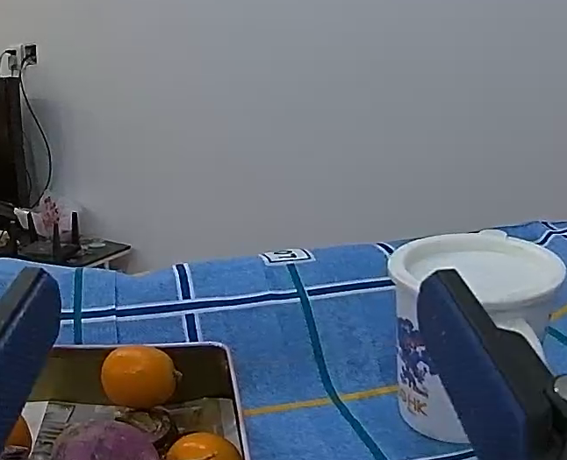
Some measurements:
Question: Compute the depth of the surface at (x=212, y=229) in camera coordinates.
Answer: 153 centimetres

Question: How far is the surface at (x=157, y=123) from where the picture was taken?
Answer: 152 centimetres

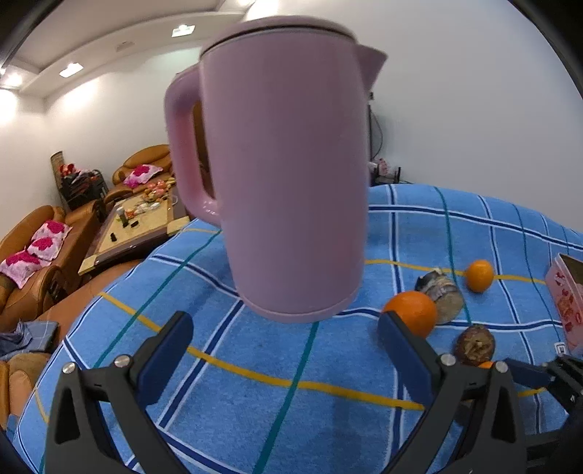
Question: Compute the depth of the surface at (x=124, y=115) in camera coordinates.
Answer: 254 centimetres

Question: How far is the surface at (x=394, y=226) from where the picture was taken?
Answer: 26 centimetres

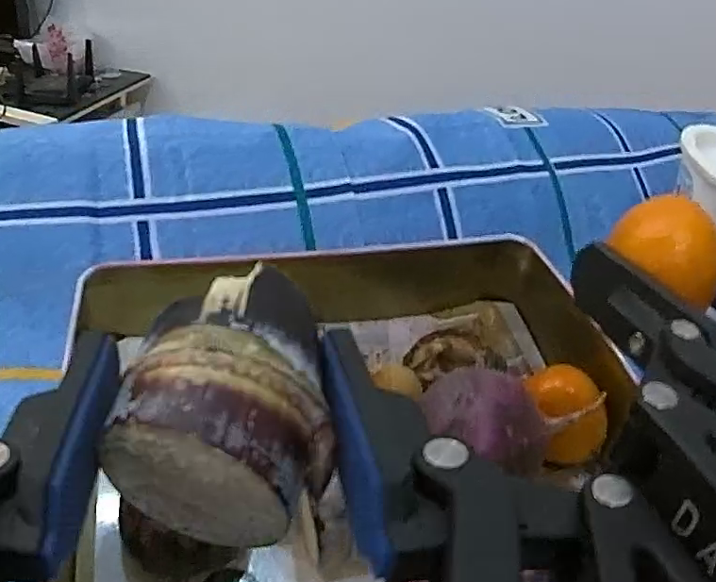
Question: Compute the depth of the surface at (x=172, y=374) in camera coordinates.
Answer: 9 centimetres

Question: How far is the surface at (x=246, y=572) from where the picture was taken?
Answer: 18 centimetres

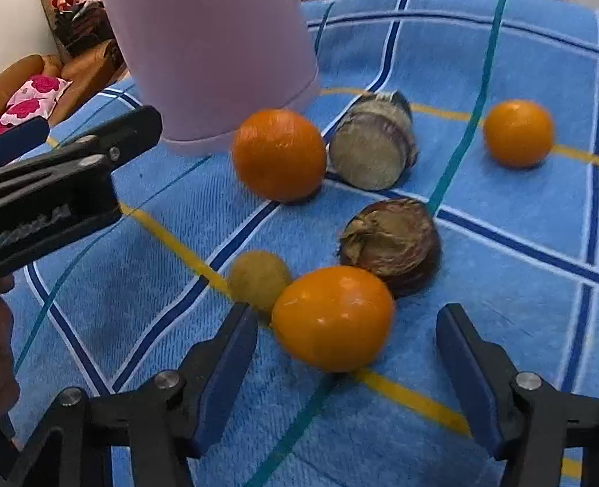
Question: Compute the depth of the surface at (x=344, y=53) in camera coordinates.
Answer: 26 centimetres

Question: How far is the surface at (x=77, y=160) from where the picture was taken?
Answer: 9 centimetres

